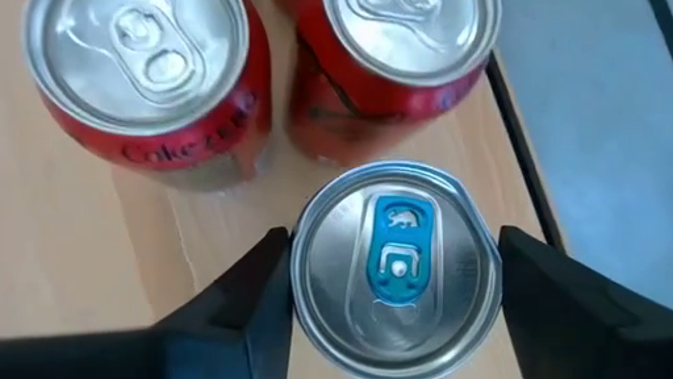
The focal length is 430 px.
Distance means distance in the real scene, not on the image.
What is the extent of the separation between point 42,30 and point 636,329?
13.9 cm

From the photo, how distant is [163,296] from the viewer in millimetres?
260

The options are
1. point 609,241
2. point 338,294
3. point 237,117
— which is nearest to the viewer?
point 338,294

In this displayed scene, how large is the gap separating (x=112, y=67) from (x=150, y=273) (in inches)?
7.10

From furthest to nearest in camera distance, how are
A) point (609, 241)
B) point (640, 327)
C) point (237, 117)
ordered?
point (609, 241) > point (237, 117) > point (640, 327)

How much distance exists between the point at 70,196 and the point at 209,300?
0.763ft

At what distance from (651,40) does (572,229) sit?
707mm

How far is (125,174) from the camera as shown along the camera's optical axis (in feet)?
0.866

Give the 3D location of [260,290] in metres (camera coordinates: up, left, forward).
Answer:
(-0.017, 0.013, 0.074)

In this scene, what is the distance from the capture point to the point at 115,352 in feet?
0.120

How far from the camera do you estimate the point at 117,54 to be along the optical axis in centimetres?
10.9

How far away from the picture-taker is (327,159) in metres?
0.217

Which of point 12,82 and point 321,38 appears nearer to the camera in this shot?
point 321,38

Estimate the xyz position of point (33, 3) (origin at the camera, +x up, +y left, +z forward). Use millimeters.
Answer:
(46, 75, 107)

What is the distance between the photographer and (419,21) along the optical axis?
122 millimetres

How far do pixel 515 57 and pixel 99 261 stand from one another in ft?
4.282

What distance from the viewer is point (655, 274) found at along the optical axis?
1.253 meters

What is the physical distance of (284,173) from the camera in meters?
0.235

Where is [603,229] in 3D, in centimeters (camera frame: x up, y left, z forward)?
(-11.9, -79.7, 124.7)

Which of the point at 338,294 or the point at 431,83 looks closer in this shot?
the point at 338,294

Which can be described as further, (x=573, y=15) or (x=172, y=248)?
(x=573, y=15)

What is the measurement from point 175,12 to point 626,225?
4.845ft

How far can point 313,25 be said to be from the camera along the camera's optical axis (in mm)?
124
